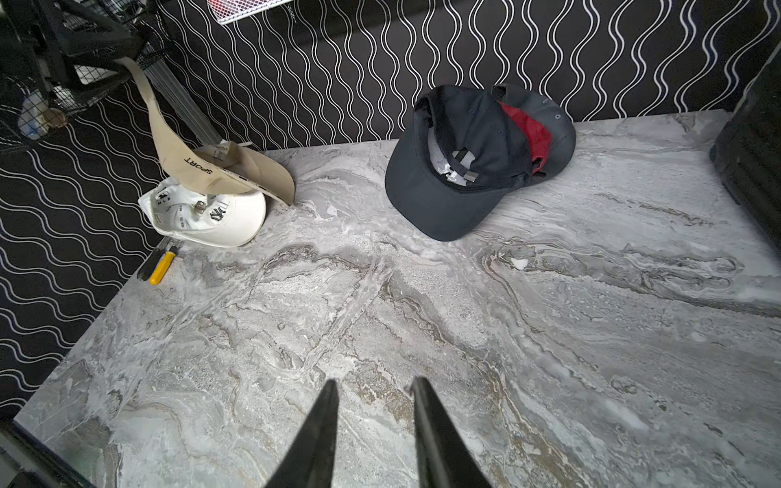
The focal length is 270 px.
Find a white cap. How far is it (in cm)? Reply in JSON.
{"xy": [221, 221], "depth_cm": 63.2}
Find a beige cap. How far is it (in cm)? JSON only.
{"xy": [210, 175], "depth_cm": 47.3}
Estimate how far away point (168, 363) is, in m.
0.460
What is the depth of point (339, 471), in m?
0.305
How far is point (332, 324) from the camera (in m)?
0.416
